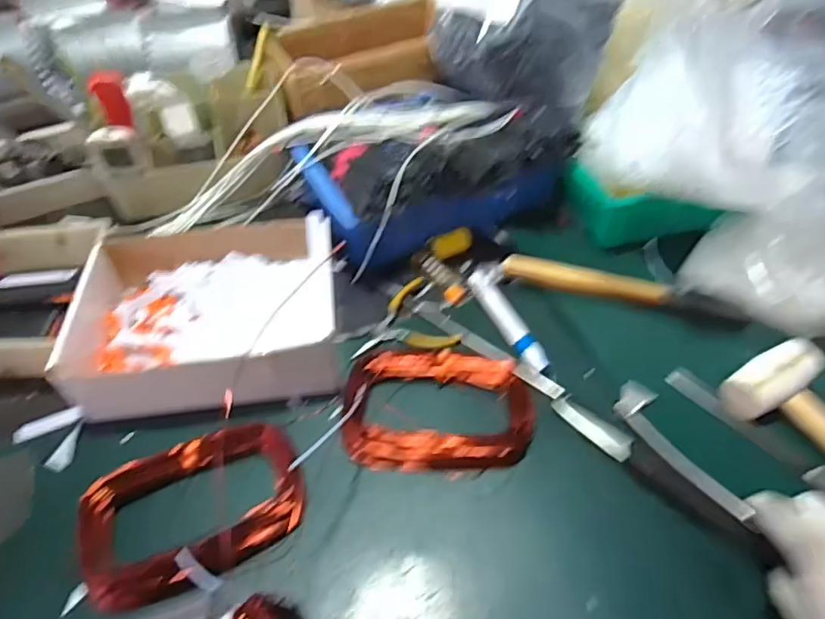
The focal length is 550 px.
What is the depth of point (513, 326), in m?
0.58
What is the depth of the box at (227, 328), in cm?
56.7
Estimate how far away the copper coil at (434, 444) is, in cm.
51.8
